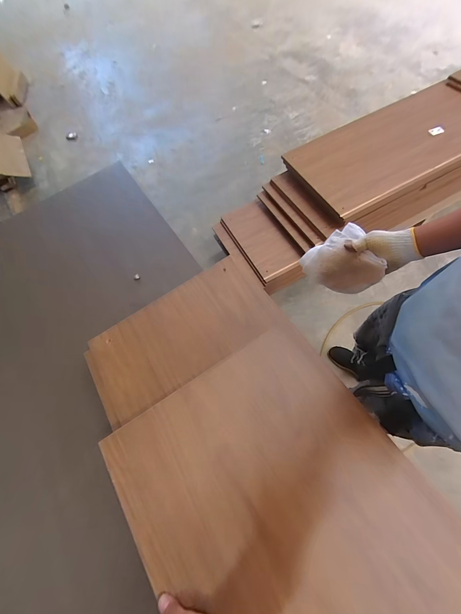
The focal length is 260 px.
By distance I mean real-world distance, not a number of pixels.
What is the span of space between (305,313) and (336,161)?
0.746 meters

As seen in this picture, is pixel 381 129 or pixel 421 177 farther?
pixel 381 129

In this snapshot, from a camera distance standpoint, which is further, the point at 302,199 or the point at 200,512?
the point at 302,199

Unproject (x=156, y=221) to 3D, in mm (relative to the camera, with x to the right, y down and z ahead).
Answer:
(-316, -364, 1096)

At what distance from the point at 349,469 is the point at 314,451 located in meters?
0.071

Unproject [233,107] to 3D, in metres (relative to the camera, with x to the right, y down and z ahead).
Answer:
(0.022, -1.586, 2.047)

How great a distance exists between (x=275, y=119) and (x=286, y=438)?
2323 mm

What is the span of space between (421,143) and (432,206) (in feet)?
1.331

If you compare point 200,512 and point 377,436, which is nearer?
point 200,512

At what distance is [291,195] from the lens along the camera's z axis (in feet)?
4.030

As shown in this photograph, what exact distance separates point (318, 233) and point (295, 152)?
0.413 metres

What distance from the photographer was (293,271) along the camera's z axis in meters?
1.226

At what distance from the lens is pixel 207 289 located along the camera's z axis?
2.279ft

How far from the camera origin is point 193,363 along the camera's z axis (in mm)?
633

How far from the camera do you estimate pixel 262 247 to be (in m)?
1.275

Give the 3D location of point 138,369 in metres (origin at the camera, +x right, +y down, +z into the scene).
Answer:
(-0.227, 0.154, 0.635)

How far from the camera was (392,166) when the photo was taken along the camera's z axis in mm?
1140

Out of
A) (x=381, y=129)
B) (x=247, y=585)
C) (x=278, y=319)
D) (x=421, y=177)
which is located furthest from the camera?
(x=381, y=129)

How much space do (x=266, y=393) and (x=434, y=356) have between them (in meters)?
0.322

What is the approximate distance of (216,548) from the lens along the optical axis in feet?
1.445

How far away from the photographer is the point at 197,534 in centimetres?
45.2

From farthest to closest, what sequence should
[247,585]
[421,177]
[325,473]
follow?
[421,177] → [325,473] → [247,585]

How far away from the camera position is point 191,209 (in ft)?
5.770
